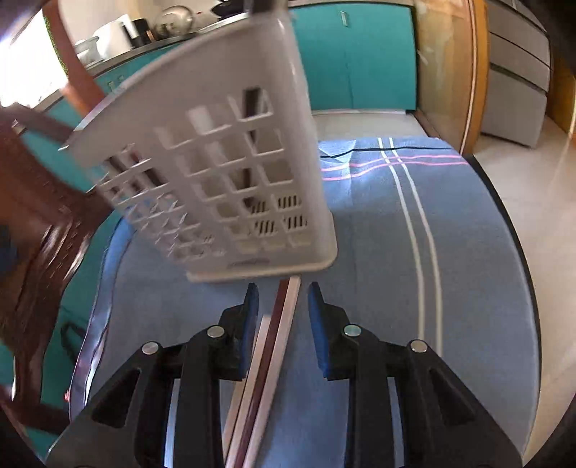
Comparing the point at x=339, y=104 with the point at x=340, y=220, the nearer to the camera is the point at x=340, y=220.
The distance from the camera to the point at x=149, y=338 comes out to 149 millimeters.
The camera sees the point at x=392, y=132 at a depth of 1002 millimeters.
Ranking the point at x=286, y=178 and the point at x=414, y=120 by depth, the farther comes out as the point at x=414, y=120.
The distance between the lens and the point at x=411, y=119 is 1060 millimeters.
